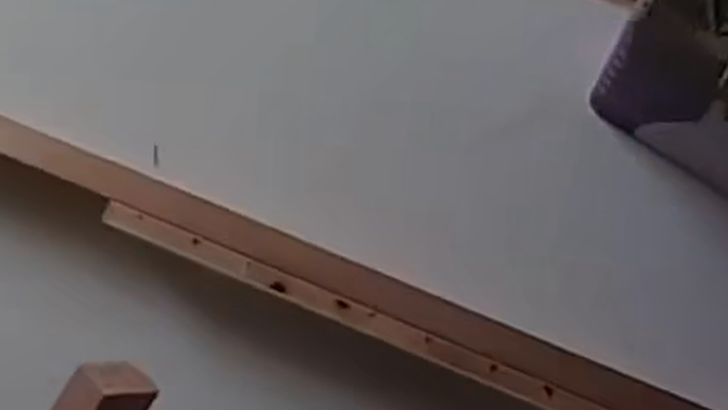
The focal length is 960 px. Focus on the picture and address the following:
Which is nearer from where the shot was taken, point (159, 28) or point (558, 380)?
point (558, 380)

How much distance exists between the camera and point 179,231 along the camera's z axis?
73.6 cm

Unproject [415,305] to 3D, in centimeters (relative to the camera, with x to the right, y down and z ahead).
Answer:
(3.9, 7.6, 72.1)

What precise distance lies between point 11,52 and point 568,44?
1.739 feet

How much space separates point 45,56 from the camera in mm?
939

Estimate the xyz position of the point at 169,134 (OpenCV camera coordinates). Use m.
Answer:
(-0.200, -0.072, 0.980)

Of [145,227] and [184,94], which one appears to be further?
[184,94]

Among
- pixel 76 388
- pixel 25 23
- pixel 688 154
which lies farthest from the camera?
pixel 25 23

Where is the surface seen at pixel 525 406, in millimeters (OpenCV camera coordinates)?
(118, 147, 699)

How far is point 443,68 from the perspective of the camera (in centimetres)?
89.1

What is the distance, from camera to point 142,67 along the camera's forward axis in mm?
953

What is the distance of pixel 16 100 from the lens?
37.29 inches

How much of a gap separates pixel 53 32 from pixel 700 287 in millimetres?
648

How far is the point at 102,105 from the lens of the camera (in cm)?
96.3

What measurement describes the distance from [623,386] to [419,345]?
15.4 cm

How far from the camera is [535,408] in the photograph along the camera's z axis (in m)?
0.696

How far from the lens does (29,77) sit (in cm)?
94.2

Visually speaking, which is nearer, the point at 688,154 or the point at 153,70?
the point at 688,154

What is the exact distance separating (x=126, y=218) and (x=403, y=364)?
0.242 metres

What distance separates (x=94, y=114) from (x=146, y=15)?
11.4 cm

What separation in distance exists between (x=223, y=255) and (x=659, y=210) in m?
0.375

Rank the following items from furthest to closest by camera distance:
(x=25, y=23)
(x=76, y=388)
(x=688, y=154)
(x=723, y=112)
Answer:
(x=25, y=23) → (x=688, y=154) → (x=723, y=112) → (x=76, y=388)

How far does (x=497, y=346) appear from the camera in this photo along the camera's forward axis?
2.340 ft
